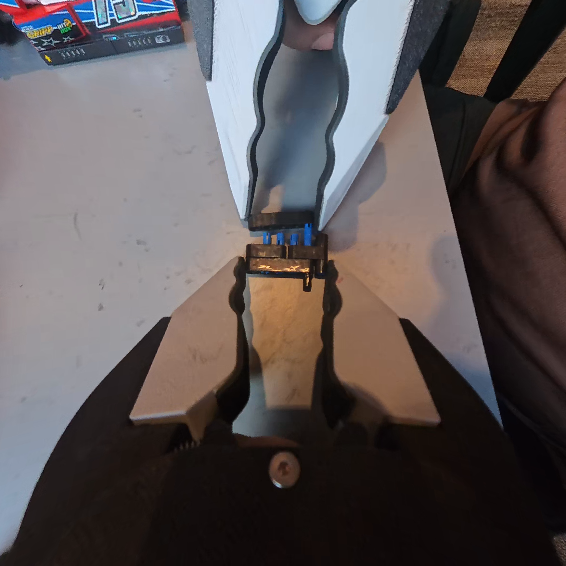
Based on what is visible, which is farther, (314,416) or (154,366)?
(314,416)

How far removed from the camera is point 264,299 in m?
0.150

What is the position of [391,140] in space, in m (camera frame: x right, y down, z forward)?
(0.073, -0.095, 0.176)

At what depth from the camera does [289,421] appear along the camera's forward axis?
0.438 feet

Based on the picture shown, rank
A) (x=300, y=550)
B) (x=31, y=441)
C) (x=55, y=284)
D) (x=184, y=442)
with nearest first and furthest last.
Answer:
(x=300, y=550) < (x=184, y=442) < (x=31, y=441) < (x=55, y=284)

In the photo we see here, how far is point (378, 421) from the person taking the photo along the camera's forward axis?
2.43 inches

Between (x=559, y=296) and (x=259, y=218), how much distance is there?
0.187 metres

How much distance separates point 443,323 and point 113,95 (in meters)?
0.259

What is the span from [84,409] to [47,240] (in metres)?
0.142

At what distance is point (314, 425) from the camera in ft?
0.437

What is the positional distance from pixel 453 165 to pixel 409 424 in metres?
0.299

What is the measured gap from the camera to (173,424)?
6.1cm

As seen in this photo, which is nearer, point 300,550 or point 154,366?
point 300,550

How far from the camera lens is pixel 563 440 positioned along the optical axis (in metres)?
0.192

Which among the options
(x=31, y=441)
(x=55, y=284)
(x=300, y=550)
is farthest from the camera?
(x=55, y=284)

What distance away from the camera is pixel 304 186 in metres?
0.168

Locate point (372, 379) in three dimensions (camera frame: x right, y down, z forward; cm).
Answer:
(2.4, 2.7, 7.0)

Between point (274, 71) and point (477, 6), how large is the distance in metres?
0.749

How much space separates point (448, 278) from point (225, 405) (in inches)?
5.69

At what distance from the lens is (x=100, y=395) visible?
0.067 m

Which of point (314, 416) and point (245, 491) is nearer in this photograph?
point (245, 491)

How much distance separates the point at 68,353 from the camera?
0.142 metres

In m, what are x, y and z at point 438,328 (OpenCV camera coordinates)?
(0.088, 0.026, 0.145)
